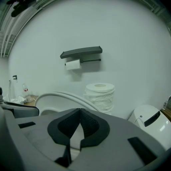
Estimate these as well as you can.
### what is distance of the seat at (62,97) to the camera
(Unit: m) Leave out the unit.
0.139

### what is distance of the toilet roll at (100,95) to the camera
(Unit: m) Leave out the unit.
0.144

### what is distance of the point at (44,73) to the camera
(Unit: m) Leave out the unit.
0.435

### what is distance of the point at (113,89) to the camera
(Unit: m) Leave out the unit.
0.154

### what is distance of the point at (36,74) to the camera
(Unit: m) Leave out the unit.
0.449

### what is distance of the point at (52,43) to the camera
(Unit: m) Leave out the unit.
0.341

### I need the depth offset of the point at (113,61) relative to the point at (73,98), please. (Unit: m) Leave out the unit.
0.210

